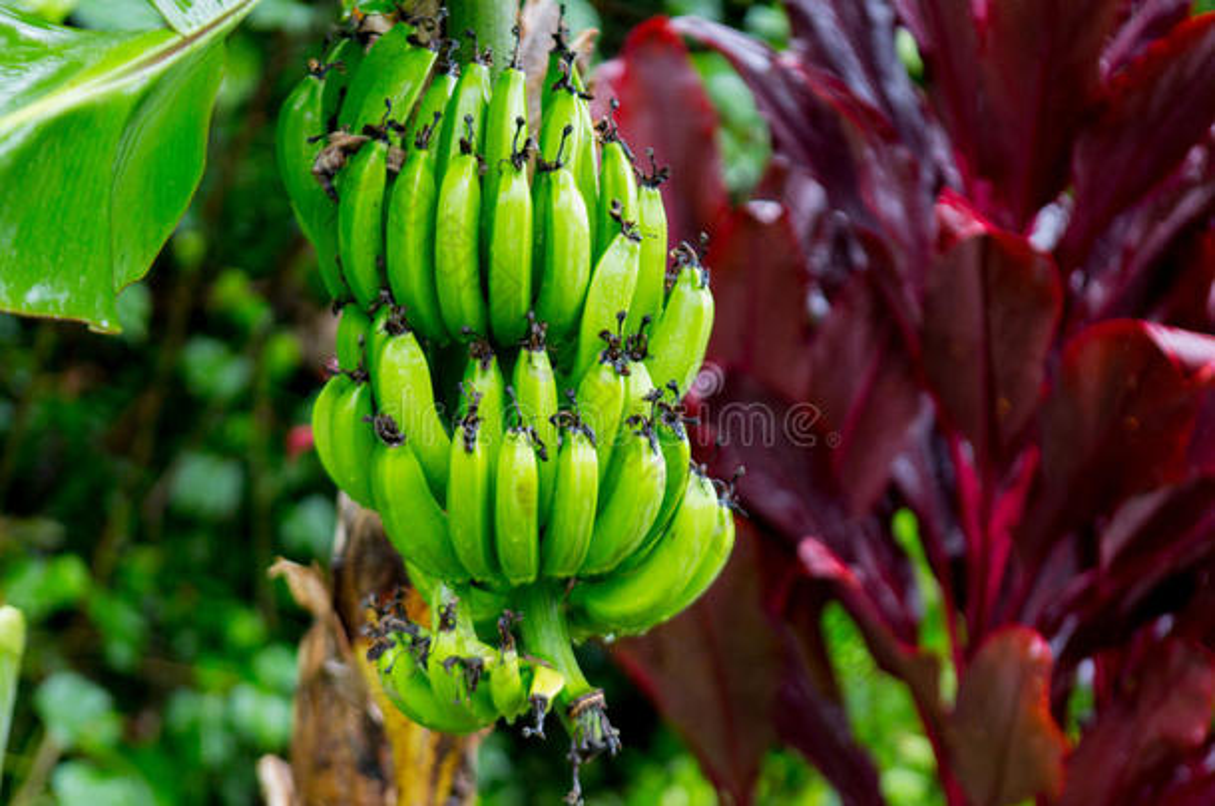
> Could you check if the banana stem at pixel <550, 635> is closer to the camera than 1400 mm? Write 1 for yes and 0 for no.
1
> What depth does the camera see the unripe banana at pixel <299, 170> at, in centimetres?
94.6 cm.
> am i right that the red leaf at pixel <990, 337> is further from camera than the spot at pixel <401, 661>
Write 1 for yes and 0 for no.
1
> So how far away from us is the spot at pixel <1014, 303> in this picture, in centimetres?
125.7 cm.
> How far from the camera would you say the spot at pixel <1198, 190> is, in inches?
53.2 in.
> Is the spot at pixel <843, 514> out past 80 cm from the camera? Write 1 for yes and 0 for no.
1
